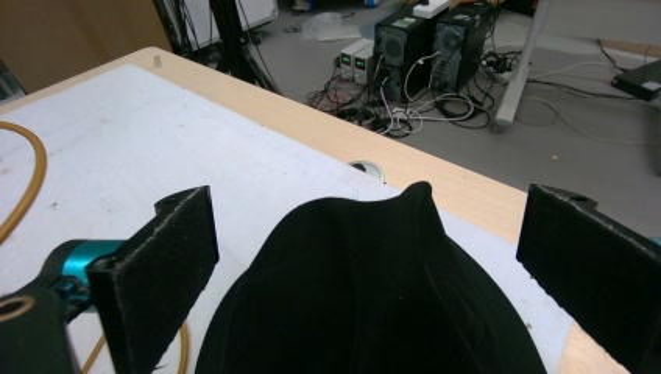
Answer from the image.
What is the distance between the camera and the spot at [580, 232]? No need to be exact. roughly 7 cm
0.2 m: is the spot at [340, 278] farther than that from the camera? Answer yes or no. no
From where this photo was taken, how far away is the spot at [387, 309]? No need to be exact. roughly 9 cm
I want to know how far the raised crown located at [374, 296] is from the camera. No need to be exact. roughly 9 cm
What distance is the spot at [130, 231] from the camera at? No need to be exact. roughly 35 cm
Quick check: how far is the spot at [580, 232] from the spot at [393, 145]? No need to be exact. roughly 39 cm
